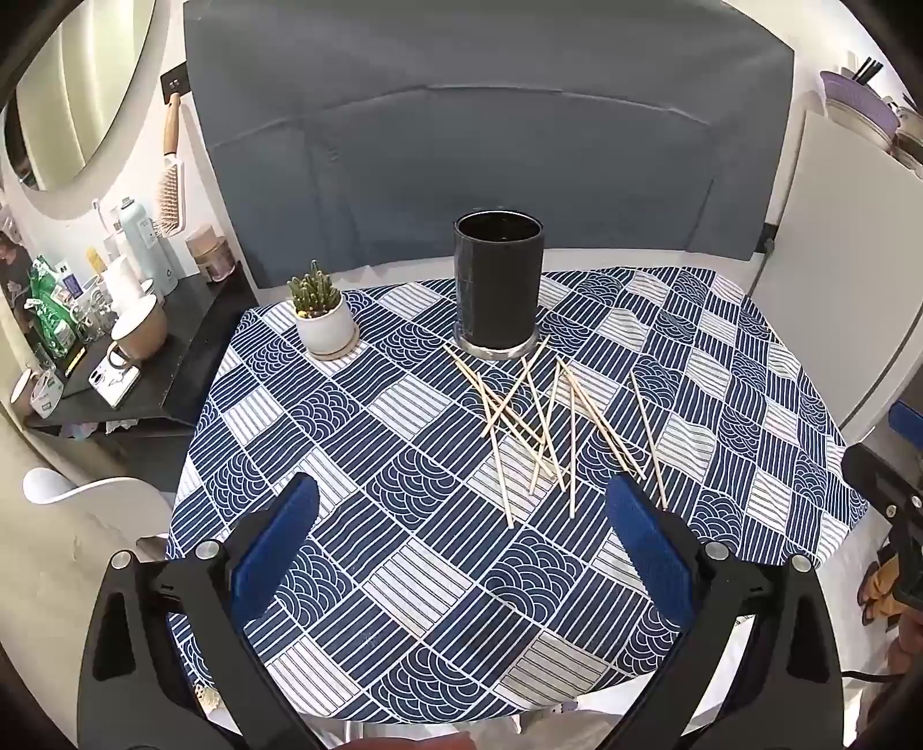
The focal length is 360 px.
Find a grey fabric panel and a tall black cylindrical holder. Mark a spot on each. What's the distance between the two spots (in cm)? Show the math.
Grey fabric panel: at (491, 144), depth ≈ 47.9 cm
Tall black cylindrical holder: at (498, 280), depth ≈ 37.9 cm
Offset in the image plane ≈ 26.5 cm
Depth offset = 47.9 - 37.9 = 10.0 cm
Distance = √(offset in the image plane² + depth offset²) = √(26.5² + 10.0²) = 28.3 cm
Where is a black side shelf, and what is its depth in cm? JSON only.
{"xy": [173, 369], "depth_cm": 38.5}
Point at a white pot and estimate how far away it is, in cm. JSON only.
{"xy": [326, 321], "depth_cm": 42.6}
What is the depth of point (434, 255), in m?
0.63
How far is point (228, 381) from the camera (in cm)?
45.3
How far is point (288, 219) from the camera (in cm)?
52.8
